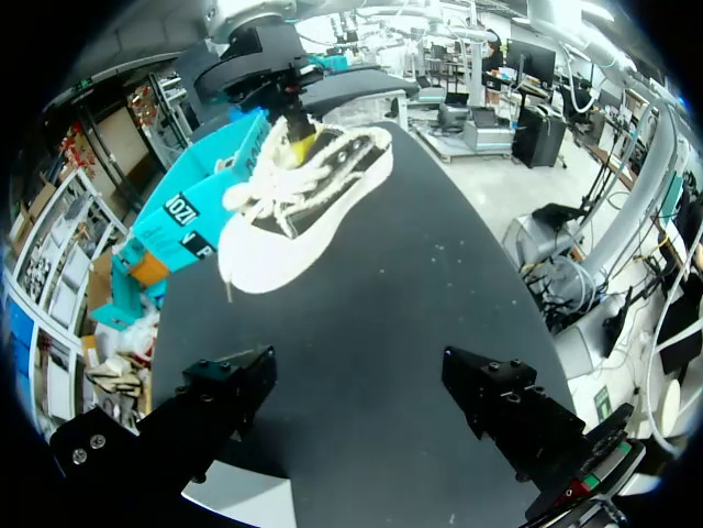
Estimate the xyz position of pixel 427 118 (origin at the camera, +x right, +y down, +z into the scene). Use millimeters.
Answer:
(835, -1826, 2271)

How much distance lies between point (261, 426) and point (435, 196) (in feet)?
1.547

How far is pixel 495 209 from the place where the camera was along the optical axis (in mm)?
1340

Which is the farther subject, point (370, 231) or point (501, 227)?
point (501, 227)

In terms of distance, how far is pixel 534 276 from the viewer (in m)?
0.842

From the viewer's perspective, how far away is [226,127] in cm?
52.6

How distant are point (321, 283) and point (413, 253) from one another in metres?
0.145

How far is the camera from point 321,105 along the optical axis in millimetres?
1015

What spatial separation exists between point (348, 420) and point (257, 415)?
125 millimetres

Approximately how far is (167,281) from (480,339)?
2.060 ft

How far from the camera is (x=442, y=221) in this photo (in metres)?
0.371

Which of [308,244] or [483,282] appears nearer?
[308,244]

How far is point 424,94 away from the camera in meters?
2.368

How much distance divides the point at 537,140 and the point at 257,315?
2293 mm

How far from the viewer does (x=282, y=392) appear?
0.260 meters

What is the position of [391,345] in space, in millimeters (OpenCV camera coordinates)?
(41, 93, 274)

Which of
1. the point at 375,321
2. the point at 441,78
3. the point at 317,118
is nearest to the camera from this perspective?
the point at 375,321

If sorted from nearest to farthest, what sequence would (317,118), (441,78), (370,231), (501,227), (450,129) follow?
(370,231), (317,118), (501,227), (450,129), (441,78)

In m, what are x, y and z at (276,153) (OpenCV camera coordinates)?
(-0.082, -0.117, 0.201)

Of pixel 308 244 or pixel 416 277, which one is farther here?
pixel 416 277

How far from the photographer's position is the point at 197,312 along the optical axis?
350mm

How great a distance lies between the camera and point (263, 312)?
1.082ft

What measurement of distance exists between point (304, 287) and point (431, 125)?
237.1cm
